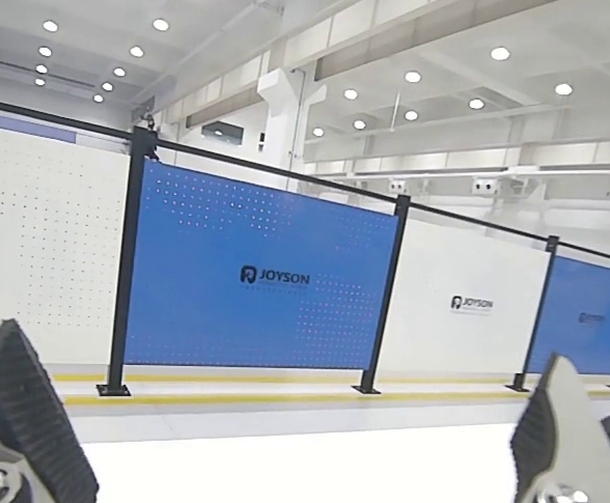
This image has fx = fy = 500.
<question>How far from the camera would you say the spot at (448, 161) is (meters)? Just the number.</question>
<answer>8.66</answer>
<question>Depth estimate for the spot at (571, 260), please. I need it in meters. Just the number.</question>
<answer>3.74</answer>
<question>What's the camera's distance to the spot at (84, 173) (meters)? Just the number.</question>
<answer>2.10</answer>
<question>Give me the depth of the spot at (185, 392). I need it in meters. Just the number.</question>
<answer>2.34</answer>
<question>Find the distance between the spot at (448, 161) and the spot at (466, 110). I need it in meters. Just the number.</question>
<answer>0.99</answer>
<question>how far away is the spot at (466, 110) from the camera in this shot
I need it in meters. Just the number.</question>
<answer>8.92</answer>
<question>Relative to the camera, is the spot at (233, 456) farther off than the spot at (494, 258)?</question>
<answer>No</answer>
